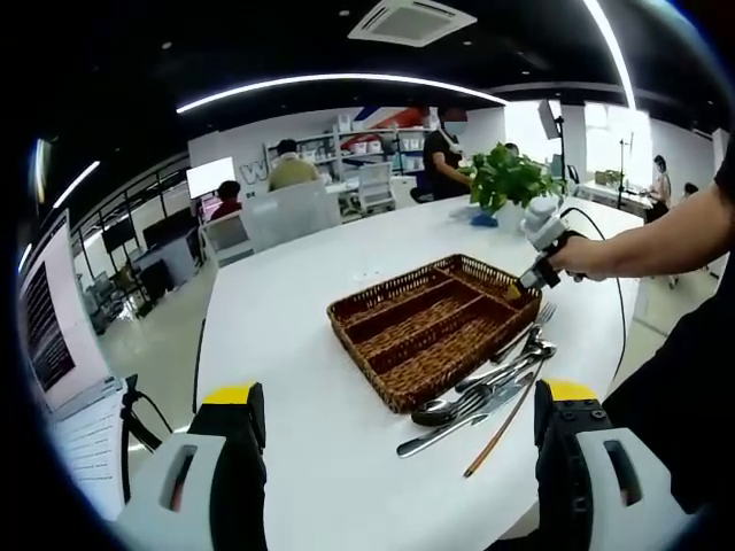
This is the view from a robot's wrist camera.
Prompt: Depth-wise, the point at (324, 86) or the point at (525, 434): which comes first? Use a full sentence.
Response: Out of the point at (324, 86) and the point at (525, 434), closest to the camera is the point at (525, 434).

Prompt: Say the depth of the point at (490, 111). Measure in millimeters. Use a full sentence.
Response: In this image, the depth of the point at (490, 111) is roughly 4209 mm.

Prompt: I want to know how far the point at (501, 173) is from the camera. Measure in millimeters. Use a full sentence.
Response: The depth at the point at (501, 173) is 713 mm.

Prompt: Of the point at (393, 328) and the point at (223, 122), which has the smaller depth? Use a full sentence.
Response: Of the point at (223, 122) and the point at (393, 328), the one nearer the lens is the point at (393, 328).

